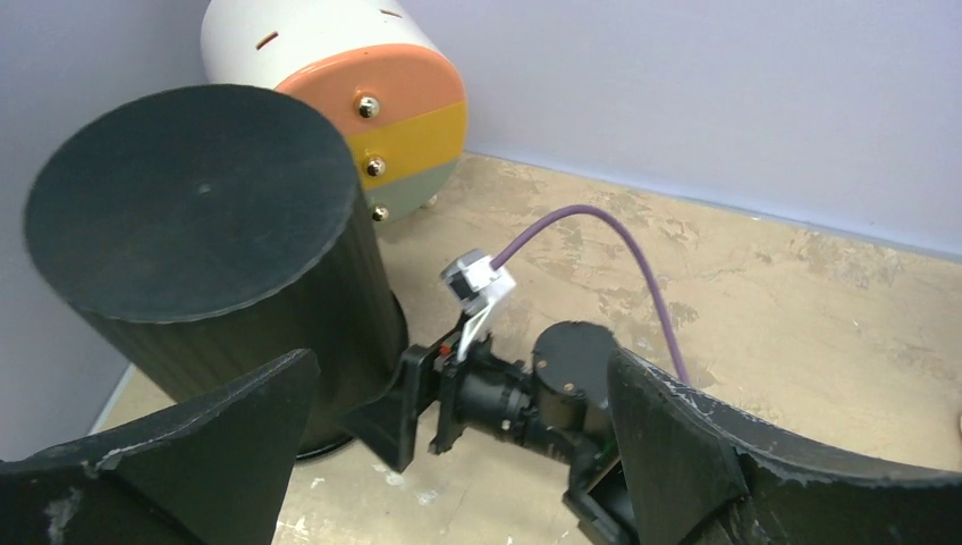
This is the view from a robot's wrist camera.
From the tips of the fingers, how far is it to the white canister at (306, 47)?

35.9 cm

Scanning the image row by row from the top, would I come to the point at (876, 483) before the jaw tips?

no

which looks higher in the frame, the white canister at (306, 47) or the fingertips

the white canister at (306, 47)

